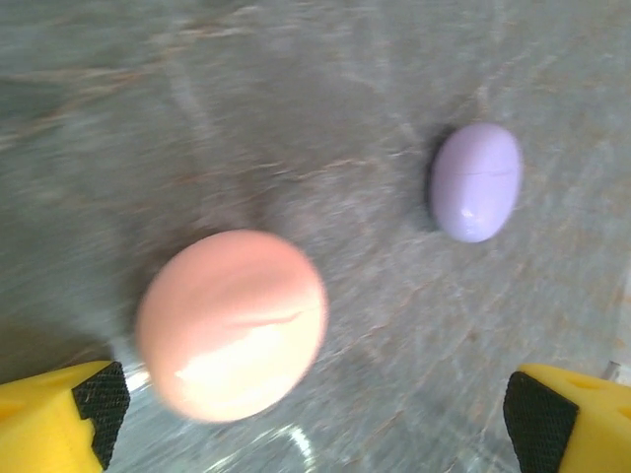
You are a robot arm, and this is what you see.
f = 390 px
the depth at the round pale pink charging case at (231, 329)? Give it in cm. approximately 8.7 cm
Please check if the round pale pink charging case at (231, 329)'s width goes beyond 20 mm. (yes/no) yes
